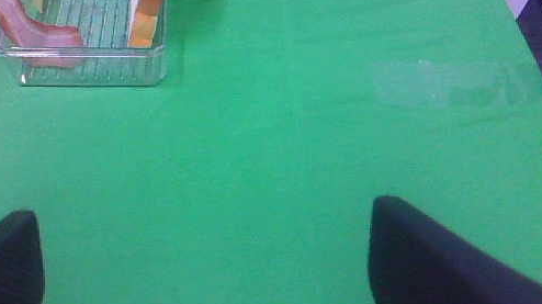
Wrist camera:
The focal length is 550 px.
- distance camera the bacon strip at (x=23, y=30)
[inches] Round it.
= 18
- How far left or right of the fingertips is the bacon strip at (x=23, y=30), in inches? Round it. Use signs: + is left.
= 5
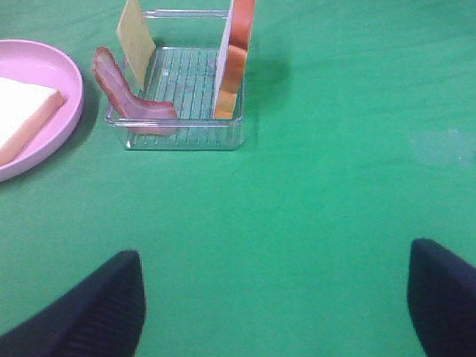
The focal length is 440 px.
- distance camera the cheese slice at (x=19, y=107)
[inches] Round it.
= 18
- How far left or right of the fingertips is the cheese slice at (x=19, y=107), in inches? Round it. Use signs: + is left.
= 10
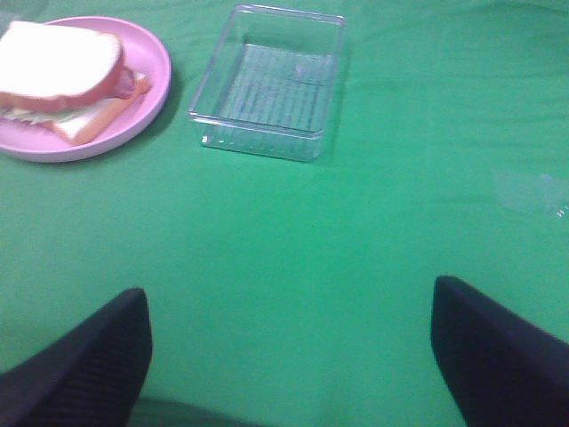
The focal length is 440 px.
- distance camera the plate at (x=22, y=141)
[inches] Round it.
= 17
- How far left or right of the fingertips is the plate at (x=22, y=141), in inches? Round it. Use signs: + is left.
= 10
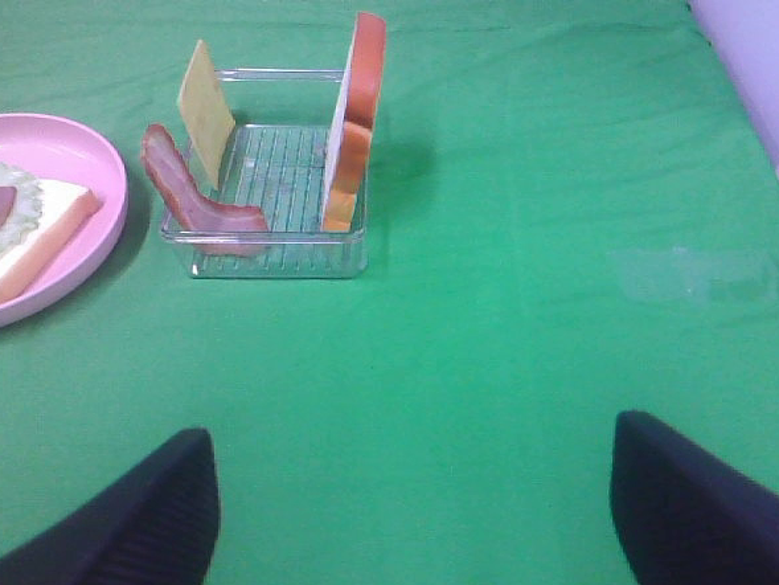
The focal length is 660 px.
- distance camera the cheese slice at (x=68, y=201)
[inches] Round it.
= 19
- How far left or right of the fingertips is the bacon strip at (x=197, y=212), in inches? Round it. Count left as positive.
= 5
